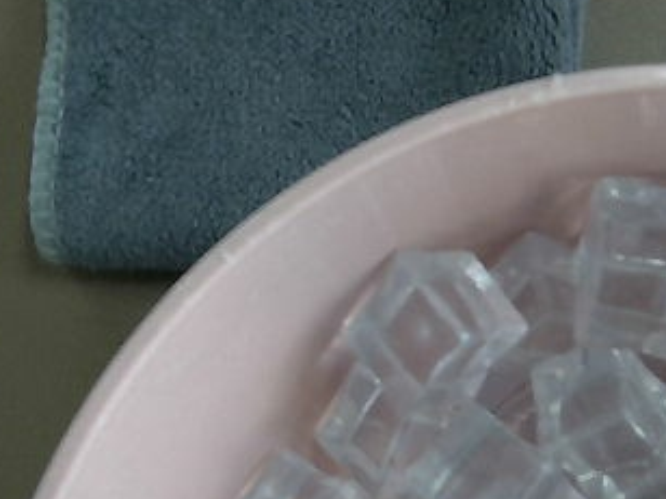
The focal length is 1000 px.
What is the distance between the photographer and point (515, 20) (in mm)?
234

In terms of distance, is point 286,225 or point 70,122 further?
point 70,122

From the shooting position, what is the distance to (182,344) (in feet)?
0.554

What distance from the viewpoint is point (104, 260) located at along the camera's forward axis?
0.236m

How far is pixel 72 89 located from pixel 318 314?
0.305ft

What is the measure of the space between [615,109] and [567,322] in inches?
1.55

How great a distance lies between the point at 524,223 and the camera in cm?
18.6

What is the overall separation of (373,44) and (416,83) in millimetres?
14

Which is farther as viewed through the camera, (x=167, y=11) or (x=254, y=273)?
(x=167, y=11)

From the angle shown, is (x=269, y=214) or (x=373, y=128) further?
(x=373, y=128)

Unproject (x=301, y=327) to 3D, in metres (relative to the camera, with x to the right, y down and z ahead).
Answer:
(-0.006, 0.014, 0.184)

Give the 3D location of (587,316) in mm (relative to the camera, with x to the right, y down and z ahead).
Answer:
(46, 12, 177)

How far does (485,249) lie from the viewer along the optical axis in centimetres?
18.8

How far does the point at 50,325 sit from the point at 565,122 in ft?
0.442

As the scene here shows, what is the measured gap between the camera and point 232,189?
232 mm

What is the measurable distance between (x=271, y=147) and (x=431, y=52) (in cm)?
4.4

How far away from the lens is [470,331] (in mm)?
176

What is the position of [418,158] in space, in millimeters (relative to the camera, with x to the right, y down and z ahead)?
(15, -15, 171)

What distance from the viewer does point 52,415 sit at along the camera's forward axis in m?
0.237

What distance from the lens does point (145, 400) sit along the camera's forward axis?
0.166 metres
